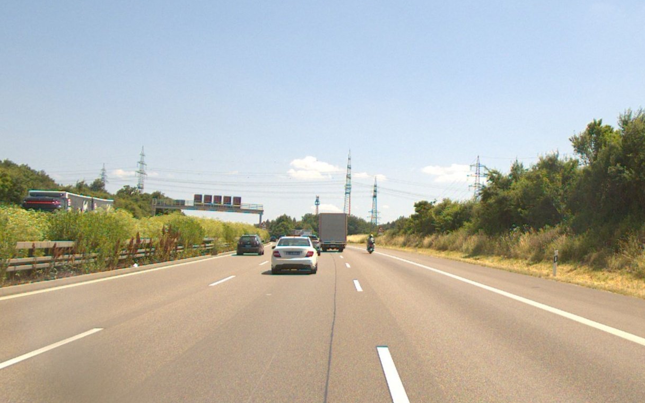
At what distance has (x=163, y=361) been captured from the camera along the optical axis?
10.4m

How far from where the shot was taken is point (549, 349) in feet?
38.7

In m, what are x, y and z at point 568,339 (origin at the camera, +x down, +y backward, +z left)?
(2.03, -12.98, -3.81)

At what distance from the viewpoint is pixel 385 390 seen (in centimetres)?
856

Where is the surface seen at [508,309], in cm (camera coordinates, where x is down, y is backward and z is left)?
(223, -1825, -402)

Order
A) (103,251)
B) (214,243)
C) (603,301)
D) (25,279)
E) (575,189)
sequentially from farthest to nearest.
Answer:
(214,243) → (575,189) → (103,251) → (25,279) → (603,301)

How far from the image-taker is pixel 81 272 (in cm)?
2954

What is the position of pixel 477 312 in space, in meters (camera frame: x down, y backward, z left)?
(2.20, -17.62, -3.22)

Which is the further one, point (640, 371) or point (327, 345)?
point (327, 345)

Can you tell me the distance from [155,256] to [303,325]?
2624 centimetres

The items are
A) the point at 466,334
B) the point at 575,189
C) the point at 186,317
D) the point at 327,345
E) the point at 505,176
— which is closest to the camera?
the point at 327,345

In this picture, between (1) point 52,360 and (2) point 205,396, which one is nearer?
(2) point 205,396

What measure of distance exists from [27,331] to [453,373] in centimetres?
739

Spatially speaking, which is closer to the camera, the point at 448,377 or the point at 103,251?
the point at 448,377

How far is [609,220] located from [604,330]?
3016cm

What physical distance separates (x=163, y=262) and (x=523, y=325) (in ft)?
94.4

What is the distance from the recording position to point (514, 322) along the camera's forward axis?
1556cm

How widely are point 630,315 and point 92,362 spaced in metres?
11.4

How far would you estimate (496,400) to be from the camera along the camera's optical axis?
8073 millimetres

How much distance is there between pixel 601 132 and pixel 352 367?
1675 inches

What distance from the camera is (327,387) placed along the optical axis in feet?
28.5

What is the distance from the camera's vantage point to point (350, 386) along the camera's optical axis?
8775 mm

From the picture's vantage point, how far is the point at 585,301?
2090cm
